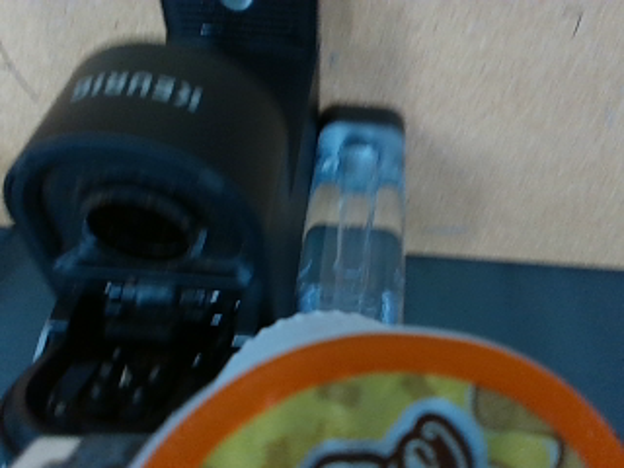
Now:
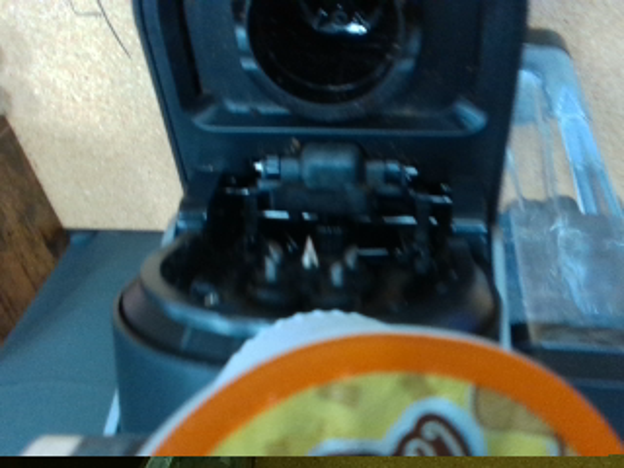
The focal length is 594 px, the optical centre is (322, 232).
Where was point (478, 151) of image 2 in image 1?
[253, 290]
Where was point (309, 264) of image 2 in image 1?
[122, 384]
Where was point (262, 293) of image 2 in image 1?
[91, 408]
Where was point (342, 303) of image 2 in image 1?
[140, 418]
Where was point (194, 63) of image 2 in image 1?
[56, 230]
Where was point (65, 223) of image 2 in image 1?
out of view
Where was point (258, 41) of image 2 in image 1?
[99, 224]
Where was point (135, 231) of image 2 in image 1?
hidden
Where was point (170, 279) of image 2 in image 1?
[34, 405]
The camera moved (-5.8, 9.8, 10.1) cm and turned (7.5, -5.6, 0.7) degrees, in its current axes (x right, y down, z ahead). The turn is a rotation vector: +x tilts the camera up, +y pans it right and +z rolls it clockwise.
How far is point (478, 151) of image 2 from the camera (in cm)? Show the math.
In image 1: (253, 290)
Lens distortion: small
Without the rotation = (253, 290) rotated by (-7.5, 5.6, -0.7) degrees = (312, 370)
Shift in y = 370 - 151 = 219 px
Pixels from centre = 370 - 232 = 138 px
Depth = (focal length * move down - pixels from centre * move ahead) / shift = (594 * 9.8 - 138 * 10.1) / 219 = (5821.2 - 1393.8) / 219 = 4427.4 / 219 = 20.2 cm
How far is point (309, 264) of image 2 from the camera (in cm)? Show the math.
In image 1: (122, 384)
Lens distortion: small
Without the rotation = (122, 384) rotated by (-7.5, 5.6, -0.7) degrees = (180, 467)
Shift in y = 467 - 264 = 203 px
Pixels from centre = 467 - 232 = 235 px
Depth = (focal length * move down - pixels from centre * move ahead) / shift = (594 * 9.8 - 235 * 10.1) / 203 = (5821.2 - 2373.5) / 203 = 3447.7 / 203 = 17.0 cm
